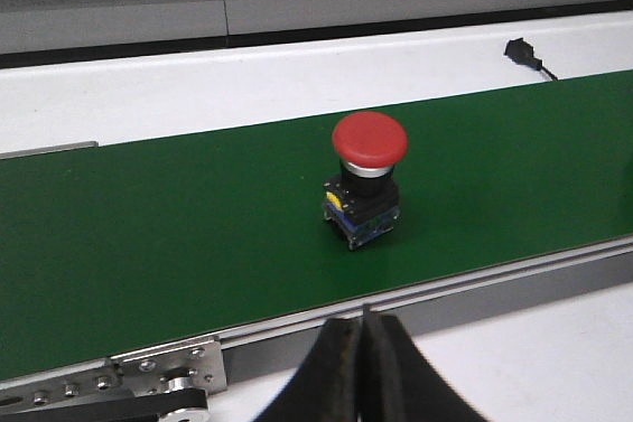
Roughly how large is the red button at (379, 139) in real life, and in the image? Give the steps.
Real size ≈ 3.6 cm
Endpoints: (333, 139), (407, 139)
Apparent size = 407 − 333 = 74 px
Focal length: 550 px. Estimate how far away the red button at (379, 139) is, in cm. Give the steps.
Distance from the camera = focal length × real size / apparent size = 550 × 3.6 / 74 = 26.8 cm
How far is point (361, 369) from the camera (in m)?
0.11
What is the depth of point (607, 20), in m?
0.63
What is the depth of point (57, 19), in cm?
47.6
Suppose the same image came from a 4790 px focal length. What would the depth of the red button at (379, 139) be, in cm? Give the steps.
Distance from the camera = focal length × real size / apparent size = 4790 × 3.6 / 74 = 233.0 cm
